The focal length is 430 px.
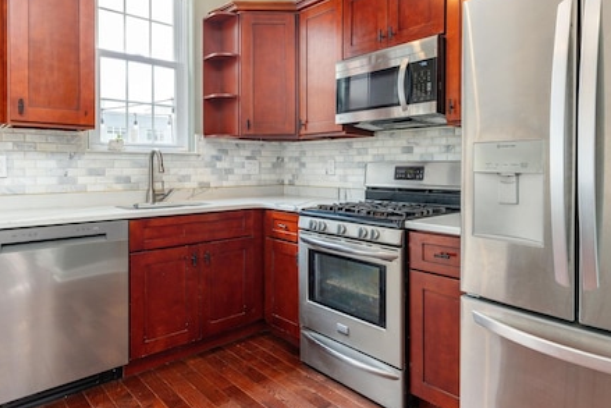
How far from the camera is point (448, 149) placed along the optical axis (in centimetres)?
265

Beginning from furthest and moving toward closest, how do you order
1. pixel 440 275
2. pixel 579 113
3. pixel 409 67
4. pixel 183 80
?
pixel 183 80
pixel 409 67
pixel 440 275
pixel 579 113

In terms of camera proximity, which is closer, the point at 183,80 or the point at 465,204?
the point at 465,204

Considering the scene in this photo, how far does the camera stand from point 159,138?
11.4 ft

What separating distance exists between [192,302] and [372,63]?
6.17ft

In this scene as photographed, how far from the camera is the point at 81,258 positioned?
7.97 ft

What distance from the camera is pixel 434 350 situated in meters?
2.00

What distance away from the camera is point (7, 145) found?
276 centimetres

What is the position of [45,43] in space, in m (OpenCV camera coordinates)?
(-1.43, -0.90, 2.50)

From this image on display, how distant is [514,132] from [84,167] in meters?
2.73

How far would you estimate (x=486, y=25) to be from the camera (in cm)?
142

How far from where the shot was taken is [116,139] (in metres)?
3.12

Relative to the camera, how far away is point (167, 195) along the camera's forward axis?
11.0 ft

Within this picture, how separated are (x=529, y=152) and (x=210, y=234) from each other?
209 cm

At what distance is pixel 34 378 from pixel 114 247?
2.29 feet

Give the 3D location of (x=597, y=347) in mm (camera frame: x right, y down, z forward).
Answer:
(852, 416, 1204)

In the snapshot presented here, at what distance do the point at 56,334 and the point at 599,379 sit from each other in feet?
7.95

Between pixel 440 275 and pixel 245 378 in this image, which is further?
pixel 245 378

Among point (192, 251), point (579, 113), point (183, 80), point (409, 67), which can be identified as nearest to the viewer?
point (579, 113)

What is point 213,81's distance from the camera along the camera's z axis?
11.6 ft

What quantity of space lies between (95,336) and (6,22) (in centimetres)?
172

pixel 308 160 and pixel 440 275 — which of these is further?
pixel 308 160

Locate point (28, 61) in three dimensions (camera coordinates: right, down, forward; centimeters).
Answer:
(-149, -78, 245)
